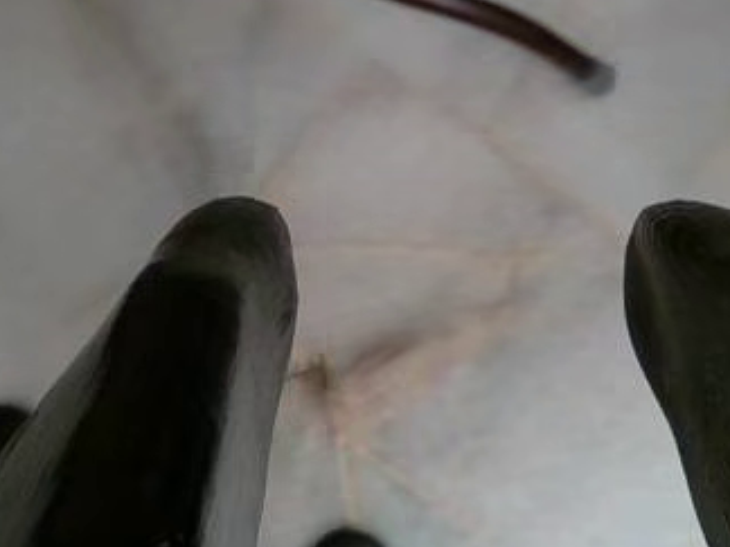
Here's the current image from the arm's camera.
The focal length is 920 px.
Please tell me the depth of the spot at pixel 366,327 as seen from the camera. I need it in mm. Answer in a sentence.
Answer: Relative to the camera, the spot at pixel 366,327 sits at a depth of 676 mm.
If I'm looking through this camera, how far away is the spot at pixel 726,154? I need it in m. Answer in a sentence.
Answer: Relative to the camera, the spot at pixel 726,154 sits at a depth of 0.693 m.
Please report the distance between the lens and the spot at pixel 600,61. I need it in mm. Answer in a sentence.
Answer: The spot at pixel 600,61 is at a depth of 679 mm.
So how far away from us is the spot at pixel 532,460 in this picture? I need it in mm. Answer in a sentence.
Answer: Measured from the camera, the spot at pixel 532,460 is 658 mm away.
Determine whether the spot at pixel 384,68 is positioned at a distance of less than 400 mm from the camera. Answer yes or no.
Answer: No.
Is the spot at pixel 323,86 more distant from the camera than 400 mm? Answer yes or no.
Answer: Yes.
